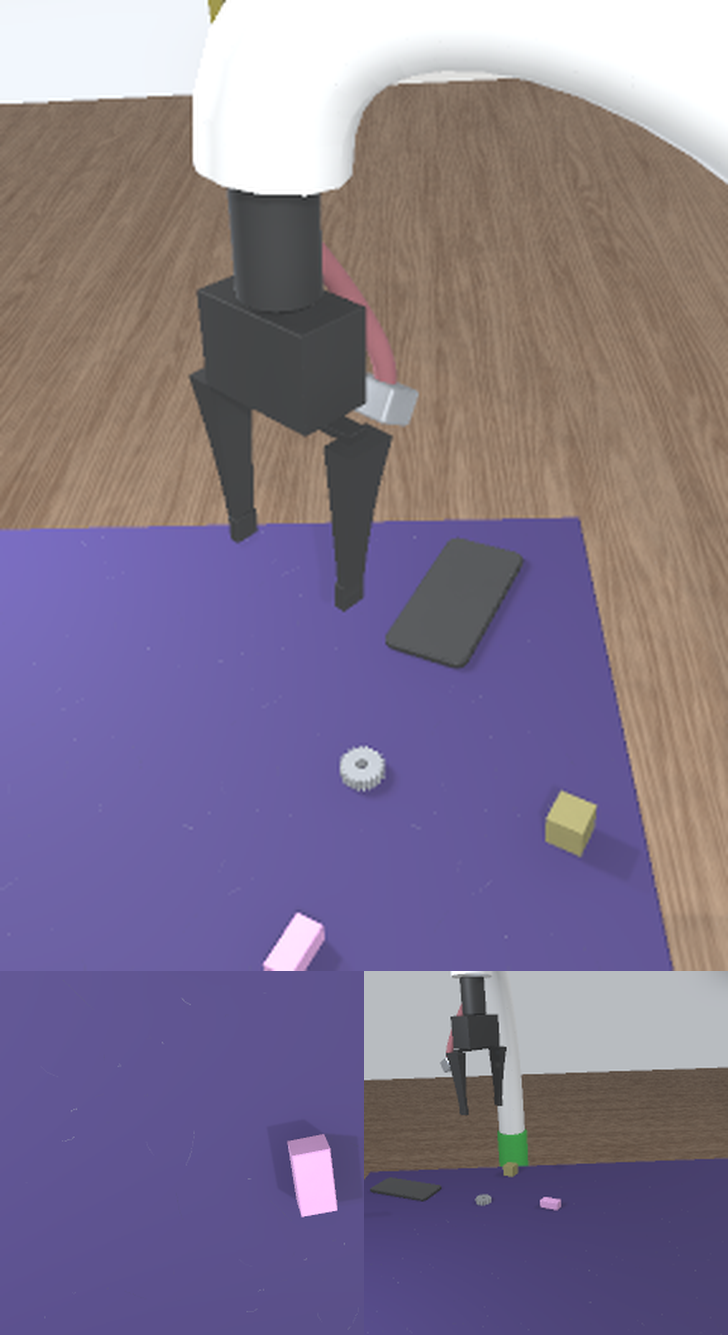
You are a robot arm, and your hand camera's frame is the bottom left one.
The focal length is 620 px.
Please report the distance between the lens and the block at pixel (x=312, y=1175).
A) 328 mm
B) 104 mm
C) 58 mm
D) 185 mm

A

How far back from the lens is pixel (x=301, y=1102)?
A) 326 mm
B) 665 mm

A

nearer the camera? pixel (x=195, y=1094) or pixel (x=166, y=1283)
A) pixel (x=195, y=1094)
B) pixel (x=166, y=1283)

A

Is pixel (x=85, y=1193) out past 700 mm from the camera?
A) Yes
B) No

B

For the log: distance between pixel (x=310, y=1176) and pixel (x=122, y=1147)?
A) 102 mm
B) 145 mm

A

